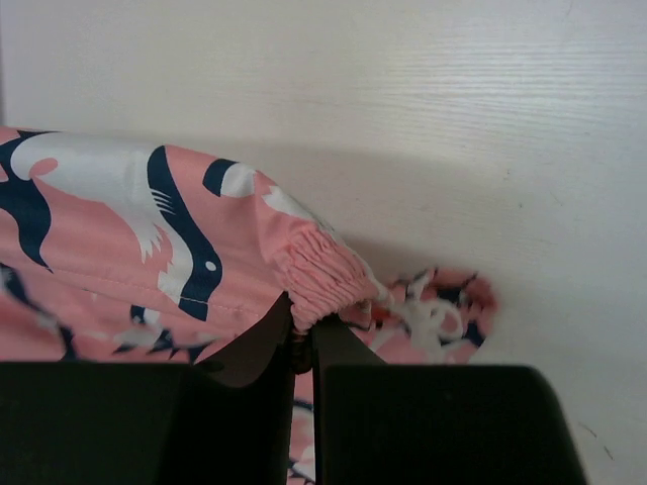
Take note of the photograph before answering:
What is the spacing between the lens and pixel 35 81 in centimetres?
58.5

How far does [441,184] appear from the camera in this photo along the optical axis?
0.344 meters

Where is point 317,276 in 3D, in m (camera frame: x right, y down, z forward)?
(-0.002, 0.008, 0.119)

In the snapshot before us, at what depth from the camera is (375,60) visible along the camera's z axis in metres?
0.353

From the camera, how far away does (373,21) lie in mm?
348

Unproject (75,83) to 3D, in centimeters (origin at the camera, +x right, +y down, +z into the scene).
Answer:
(-34.6, -23.0, 54.5)

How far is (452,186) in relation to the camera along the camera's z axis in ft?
1.115

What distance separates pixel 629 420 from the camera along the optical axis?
307 millimetres

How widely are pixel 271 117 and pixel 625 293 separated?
349 mm

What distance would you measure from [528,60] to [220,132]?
308 mm

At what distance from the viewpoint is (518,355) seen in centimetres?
33.7

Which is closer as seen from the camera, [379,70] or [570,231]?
[570,231]

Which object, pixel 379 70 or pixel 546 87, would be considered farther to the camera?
pixel 379 70

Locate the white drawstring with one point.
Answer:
(425, 314)

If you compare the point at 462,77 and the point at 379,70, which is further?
the point at 379,70

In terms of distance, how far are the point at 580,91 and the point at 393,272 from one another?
0.672 ft

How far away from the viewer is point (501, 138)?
1.039 ft

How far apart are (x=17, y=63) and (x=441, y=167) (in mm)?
659
